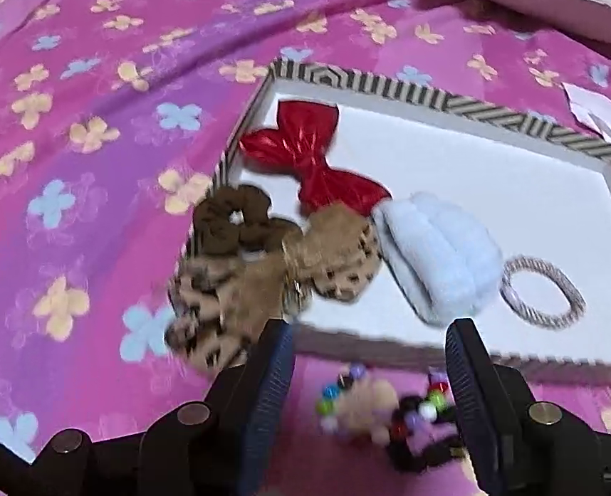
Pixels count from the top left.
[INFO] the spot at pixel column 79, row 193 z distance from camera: 28.9 centimetres
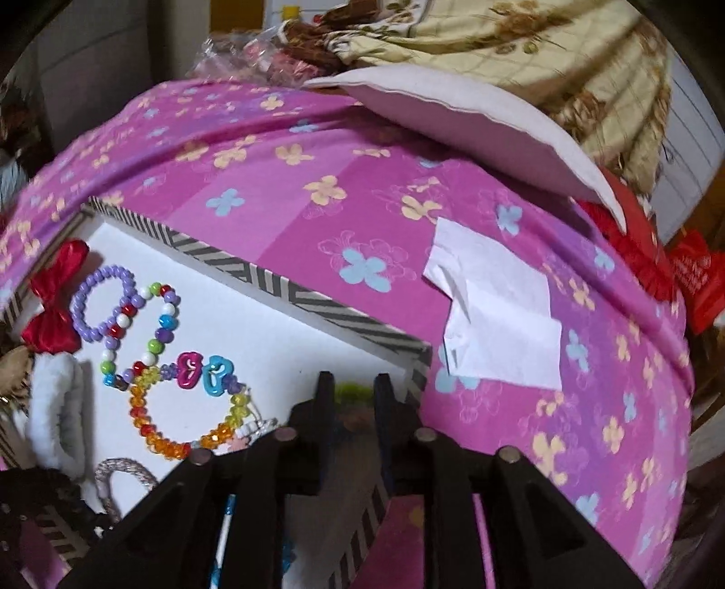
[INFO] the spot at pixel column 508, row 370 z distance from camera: 17.1 centimetres
